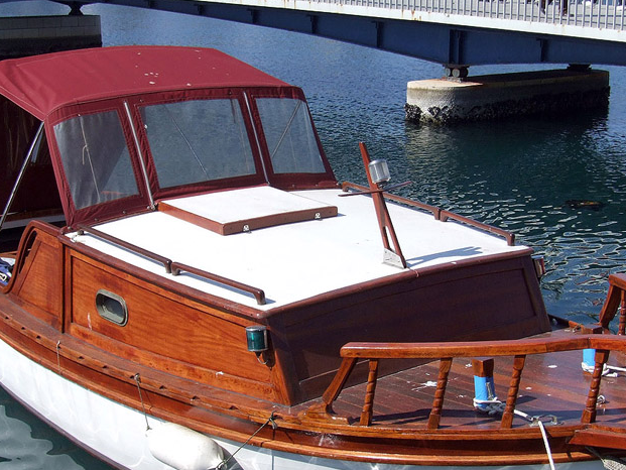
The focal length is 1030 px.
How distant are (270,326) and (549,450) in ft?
7.49

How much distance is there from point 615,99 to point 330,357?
93.4 feet

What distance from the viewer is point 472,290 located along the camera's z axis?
887 cm

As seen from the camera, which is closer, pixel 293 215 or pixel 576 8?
pixel 293 215

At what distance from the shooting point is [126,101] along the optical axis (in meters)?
10.1

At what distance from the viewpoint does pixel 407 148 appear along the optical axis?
26392mm

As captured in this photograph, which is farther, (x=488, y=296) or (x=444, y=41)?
(x=444, y=41)

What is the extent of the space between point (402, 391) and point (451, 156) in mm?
17884

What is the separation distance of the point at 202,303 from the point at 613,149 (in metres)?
20.4

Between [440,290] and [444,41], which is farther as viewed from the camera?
[444,41]

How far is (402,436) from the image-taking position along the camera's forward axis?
7147 millimetres

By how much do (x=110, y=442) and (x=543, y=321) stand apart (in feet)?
13.5

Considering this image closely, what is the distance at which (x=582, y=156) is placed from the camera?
83.9 feet

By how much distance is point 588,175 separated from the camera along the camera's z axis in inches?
924

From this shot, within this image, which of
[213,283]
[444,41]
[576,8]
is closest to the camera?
[213,283]

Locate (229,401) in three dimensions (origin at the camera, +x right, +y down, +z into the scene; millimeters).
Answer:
(-648, 1292, 7935)

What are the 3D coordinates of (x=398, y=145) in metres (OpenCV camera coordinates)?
(2.24, -2.33, 26.87)

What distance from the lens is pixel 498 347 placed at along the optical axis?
6.79 meters

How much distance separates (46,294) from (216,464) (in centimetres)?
302

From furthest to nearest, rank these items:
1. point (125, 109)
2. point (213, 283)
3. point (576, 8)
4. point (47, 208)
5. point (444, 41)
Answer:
1. point (444, 41)
2. point (576, 8)
3. point (47, 208)
4. point (125, 109)
5. point (213, 283)

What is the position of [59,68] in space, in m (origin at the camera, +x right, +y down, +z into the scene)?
(-2.63, -1.73, 10.83)

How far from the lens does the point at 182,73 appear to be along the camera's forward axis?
1081cm

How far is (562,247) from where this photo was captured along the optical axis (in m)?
17.7
